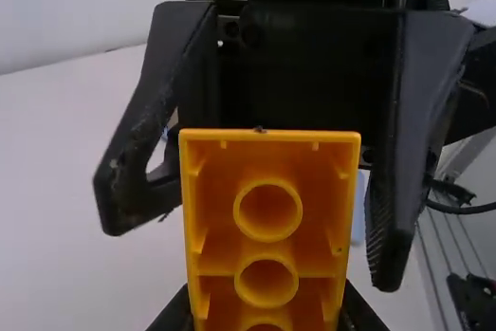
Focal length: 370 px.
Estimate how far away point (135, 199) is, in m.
0.083
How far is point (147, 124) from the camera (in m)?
0.084
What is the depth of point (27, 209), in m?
0.344
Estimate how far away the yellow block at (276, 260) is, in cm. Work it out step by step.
Real size ~ 3.3 cm
Endpoints: (186, 260), (347, 260)
Apparent size = 347 - 186 = 161 px
Depth = focal length * real size / apparent size = 370 * 3.3 / 161 = 7.6 cm
